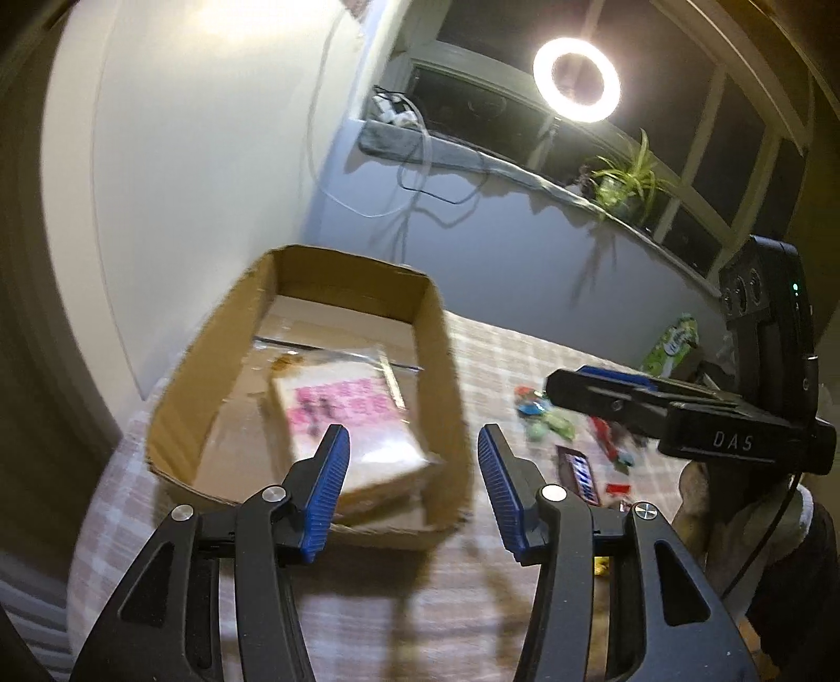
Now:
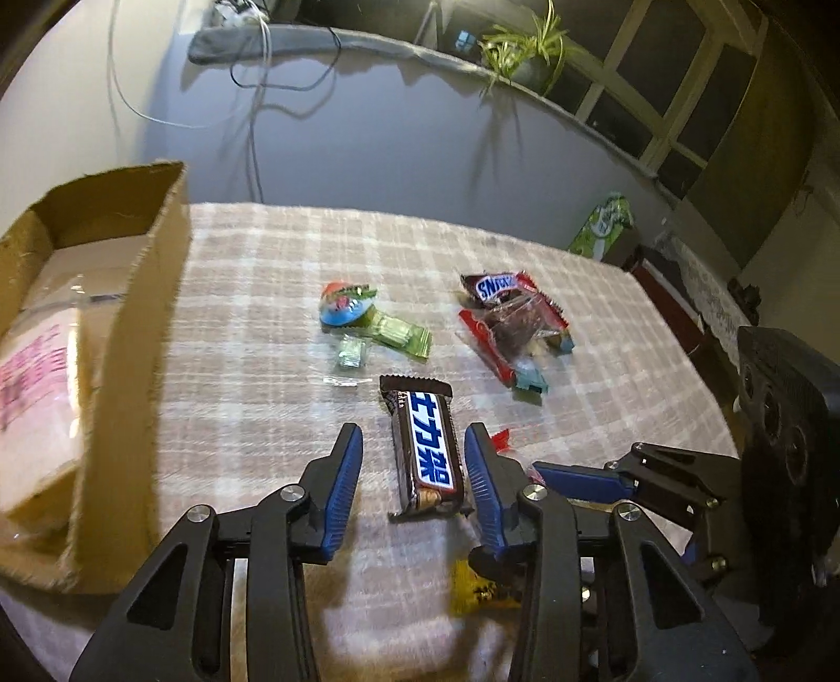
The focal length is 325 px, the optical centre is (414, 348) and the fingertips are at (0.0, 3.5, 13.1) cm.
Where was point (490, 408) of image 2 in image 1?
[602, 472]
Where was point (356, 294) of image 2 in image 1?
[538, 396]
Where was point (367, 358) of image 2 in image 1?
[544, 435]
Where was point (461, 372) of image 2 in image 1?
[588, 450]
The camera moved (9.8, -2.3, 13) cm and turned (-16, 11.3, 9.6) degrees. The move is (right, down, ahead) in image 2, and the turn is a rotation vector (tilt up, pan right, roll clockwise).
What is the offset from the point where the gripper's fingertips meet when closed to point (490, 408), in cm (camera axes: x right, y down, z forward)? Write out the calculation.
Match in image 1: (602, 472)
Lens distortion: too large to triangulate
Estimated depth ≈ 19.6 cm
Right of the camera ≈ 4.8 cm
Down from the camera ≈ 3.7 cm
From the fingertips = (right, down, depth) - fingertips = (4.8, 3.7, 19.6) - (0.0, 3.5, 13.1) = (4.8, 0.2, 6.5) cm
Between the fingers? no
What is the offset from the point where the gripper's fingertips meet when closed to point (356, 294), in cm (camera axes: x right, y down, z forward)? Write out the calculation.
Match in image 1: (538, 396)
Lens distortion: too large to triangulate
Estimated depth ≈ 18.8 cm
Right of the camera = (x - centre x) × depth / focal length = (356 - 414) × 18.8 / 325 = -3.4 cm
Down from the camera = (y - centre y) × depth / focal length = (294 - 348) × 18.8 / 325 = -3.1 cm
From the fingertips = (right, down, depth) - fingertips = (-3.4, -3.1, 18.8) - (0.0, 3.5, 13.1) = (-3.4, -6.6, 5.7) cm
Between the fingers? no
